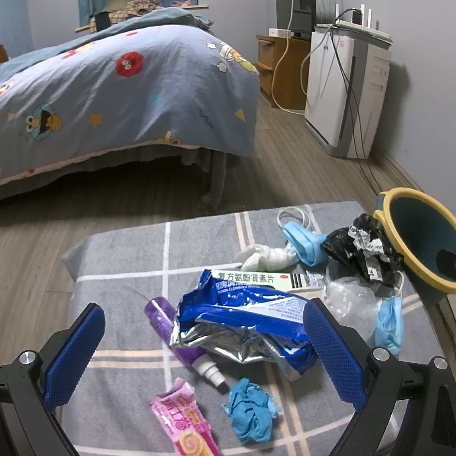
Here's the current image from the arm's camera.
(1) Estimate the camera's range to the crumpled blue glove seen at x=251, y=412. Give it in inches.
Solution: From the lens, the crumpled blue glove seen at x=251, y=412 is about 7.4 in away.
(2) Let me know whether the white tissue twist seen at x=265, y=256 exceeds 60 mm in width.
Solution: No.
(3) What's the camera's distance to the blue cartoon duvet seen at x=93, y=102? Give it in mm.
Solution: From the viewpoint of this photo, the blue cartoon duvet seen at x=93, y=102 is 572 mm away.
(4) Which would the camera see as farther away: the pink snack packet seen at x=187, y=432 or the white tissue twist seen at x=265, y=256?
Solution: Of the pair the pink snack packet seen at x=187, y=432 and the white tissue twist seen at x=265, y=256, the one farther out is the white tissue twist.
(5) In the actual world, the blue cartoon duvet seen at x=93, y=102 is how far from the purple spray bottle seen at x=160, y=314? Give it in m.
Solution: Going straight from the blue cartoon duvet seen at x=93, y=102 to the purple spray bottle seen at x=160, y=314 covers 0.612 m.
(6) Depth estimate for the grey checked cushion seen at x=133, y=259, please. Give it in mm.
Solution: In camera coordinates, the grey checked cushion seen at x=133, y=259 has a depth of 365 mm.
